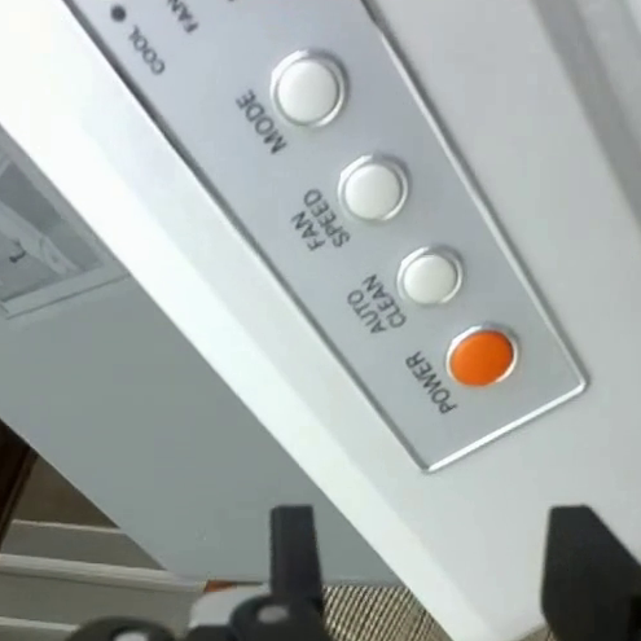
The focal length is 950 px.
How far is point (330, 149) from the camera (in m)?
0.196
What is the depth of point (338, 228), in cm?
20.6
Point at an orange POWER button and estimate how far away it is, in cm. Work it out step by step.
Position in the image: (484, 350)
Opposite edges: (448, 357), (516, 357)
Apparent span = 516 - 448 = 68 px
Physical span: about 1.6 cm
Distance = focal length * physical span / apparent span = 950 * 1.6 / 68 = 22.4 cm
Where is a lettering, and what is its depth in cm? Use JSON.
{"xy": [421, 367], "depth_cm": 23.0}
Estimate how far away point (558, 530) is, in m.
0.162
